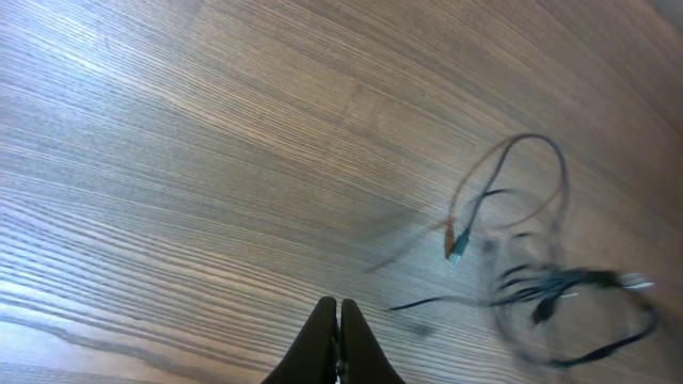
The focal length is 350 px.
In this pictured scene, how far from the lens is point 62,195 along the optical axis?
304 millimetres

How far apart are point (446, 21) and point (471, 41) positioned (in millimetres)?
39

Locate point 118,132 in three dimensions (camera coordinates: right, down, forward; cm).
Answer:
(-20.0, -5.4, 30.8)

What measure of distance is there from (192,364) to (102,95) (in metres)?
0.282

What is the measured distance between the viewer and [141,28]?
0.984 feet

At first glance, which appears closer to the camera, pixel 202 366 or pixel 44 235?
pixel 44 235

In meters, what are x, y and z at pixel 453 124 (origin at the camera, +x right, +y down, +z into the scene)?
(0.132, -0.082, 0.412)

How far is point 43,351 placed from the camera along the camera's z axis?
322 millimetres

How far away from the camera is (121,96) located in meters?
0.304

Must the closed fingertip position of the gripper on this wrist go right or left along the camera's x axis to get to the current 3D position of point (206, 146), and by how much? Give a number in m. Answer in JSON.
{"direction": "left", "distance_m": 0.130}

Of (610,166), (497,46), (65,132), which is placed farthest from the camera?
(610,166)

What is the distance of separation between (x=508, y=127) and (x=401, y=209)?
17.6 cm

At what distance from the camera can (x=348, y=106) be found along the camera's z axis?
1.212ft

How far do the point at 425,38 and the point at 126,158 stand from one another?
32.8 cm

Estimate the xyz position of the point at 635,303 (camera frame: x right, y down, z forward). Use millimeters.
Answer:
(499, 188, 582)

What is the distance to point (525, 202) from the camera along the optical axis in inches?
18.45

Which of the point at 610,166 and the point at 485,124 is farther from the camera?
the point at 610,166

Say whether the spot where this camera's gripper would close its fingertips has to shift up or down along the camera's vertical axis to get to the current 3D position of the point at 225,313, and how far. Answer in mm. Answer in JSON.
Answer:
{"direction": "down", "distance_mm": 95}

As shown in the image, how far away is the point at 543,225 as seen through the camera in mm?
486

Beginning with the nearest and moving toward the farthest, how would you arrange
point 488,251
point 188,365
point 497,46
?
point 188,365 → point 497,46 → point 488,251

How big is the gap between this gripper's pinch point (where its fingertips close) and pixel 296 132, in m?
0.283

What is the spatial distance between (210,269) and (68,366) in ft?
0.520

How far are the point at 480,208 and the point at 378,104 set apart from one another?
19.5 cm

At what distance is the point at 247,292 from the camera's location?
1.219 feet

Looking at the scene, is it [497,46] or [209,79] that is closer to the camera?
[209,79]

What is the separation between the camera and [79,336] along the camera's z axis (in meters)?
0.329

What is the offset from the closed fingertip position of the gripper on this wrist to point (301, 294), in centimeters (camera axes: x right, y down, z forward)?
(-4.5, 8.2, 29.7)
